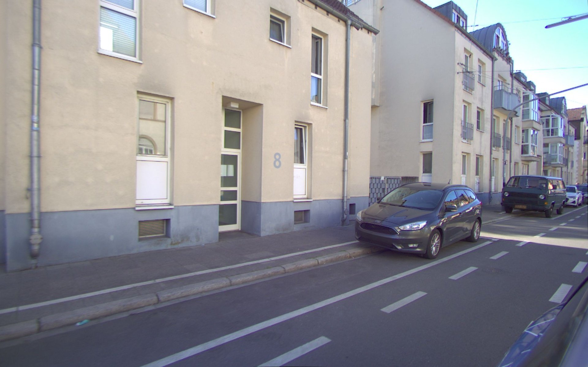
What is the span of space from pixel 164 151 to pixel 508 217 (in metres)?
14.1

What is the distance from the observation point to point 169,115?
6.45 meters

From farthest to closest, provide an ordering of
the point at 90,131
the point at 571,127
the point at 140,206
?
the point at 571,127
the point at 140,206
the point at 90,131

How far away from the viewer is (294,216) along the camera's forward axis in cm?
844

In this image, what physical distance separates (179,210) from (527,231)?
1035 centimetres

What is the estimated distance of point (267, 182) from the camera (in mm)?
7884

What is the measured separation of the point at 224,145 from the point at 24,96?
4.16 metres

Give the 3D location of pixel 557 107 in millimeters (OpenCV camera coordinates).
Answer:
(28304, -7402, 32144)

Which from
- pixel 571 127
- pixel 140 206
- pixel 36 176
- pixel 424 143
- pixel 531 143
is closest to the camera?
pixel 36 176

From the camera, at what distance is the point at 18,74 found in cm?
471

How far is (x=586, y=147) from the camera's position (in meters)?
46.9

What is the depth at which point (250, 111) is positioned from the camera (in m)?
8.23

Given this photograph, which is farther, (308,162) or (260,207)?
(308,162)

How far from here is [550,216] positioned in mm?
13499

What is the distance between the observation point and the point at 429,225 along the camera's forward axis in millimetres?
6077

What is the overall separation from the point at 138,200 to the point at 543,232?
37.3 feet

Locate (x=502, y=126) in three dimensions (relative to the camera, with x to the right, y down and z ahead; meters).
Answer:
(14.19, -3.47, 20.33)

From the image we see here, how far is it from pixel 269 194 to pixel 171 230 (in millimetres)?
2577

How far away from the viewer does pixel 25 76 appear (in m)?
4.77

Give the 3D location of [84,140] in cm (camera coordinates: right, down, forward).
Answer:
(-359, -66, 532)

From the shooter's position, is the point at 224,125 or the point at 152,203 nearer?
the point at 152,203

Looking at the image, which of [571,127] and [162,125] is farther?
[571,127]

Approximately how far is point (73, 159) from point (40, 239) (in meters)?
1.34
